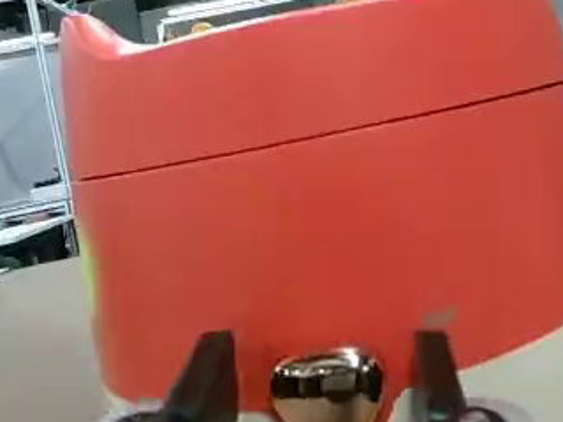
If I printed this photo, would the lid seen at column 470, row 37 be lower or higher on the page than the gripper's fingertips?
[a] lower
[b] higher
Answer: b
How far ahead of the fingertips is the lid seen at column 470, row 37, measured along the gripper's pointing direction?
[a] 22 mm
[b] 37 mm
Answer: a
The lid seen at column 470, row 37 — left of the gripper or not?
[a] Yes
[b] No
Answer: b
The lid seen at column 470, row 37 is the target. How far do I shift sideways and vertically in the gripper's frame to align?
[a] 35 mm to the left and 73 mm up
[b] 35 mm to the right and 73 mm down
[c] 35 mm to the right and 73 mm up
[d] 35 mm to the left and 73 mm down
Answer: c
